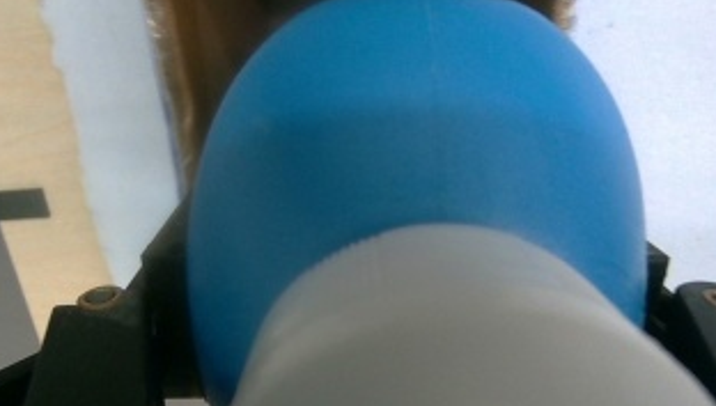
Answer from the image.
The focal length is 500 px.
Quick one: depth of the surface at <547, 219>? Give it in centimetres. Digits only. 7.7
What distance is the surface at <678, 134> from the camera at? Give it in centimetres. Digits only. 29.6
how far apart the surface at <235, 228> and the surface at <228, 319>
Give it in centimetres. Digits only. 1.5
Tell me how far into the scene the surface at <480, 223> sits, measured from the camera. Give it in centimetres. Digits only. 7.4
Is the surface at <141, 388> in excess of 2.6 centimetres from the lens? yes
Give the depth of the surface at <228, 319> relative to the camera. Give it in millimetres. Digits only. 81
